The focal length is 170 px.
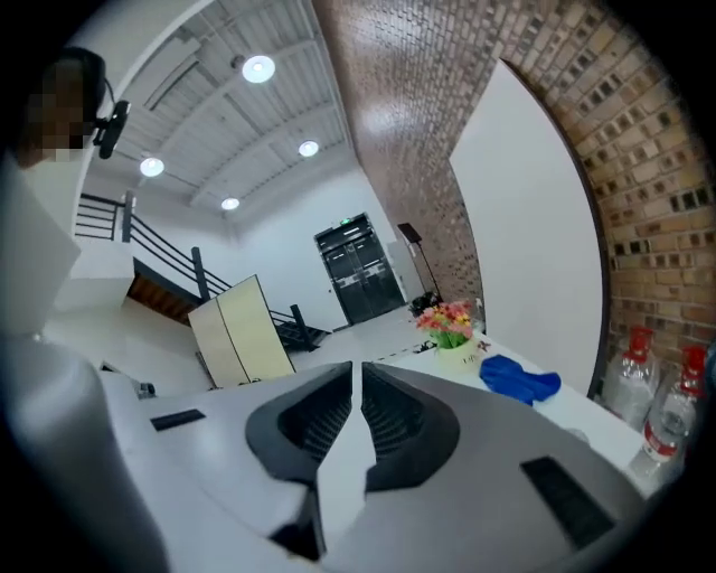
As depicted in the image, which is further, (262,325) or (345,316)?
(345,316)

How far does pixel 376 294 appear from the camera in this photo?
543.4 centimetres

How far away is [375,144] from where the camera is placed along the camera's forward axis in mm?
2796

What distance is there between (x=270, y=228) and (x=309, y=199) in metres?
1.752

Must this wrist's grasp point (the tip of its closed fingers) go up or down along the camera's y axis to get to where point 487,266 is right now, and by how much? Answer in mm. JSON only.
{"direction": "up", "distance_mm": 163}

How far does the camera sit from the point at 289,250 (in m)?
5.506

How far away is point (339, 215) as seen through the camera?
5389mm

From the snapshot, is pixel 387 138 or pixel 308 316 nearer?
pixel 387 138

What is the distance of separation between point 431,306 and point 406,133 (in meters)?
2.903

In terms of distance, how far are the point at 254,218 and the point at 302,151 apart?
10.158 feet

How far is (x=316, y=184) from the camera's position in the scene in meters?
5.390

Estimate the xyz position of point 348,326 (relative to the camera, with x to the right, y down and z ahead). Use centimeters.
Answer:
(-32.9, 145.1, 546.8)

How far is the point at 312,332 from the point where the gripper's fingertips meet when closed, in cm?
538.4

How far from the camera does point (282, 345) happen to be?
2217 millimetres

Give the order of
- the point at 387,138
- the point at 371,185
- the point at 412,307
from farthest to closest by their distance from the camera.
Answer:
the point at 371,185, the point at 412,307, the point at 387,138

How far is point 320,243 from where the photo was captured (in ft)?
18.139

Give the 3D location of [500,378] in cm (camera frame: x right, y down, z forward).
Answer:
(30.0, 20.3, 26.3)

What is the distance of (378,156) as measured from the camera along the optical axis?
300.6 centimetres

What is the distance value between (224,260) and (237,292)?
3753 mm

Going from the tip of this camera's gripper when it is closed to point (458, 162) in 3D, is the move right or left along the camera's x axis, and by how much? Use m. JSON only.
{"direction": "right", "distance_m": 0.767}

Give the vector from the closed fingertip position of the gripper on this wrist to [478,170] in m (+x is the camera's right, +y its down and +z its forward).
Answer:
(0.780, -0.775, 0.726)

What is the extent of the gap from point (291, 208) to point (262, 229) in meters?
1.337

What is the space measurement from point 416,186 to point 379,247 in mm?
3296

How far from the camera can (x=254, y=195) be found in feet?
18.066

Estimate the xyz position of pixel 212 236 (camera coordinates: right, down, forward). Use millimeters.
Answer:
(-4874, -1525, 4470)

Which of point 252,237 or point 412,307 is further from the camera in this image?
point 252,237

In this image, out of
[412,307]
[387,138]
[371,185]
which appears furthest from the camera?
[371,185]
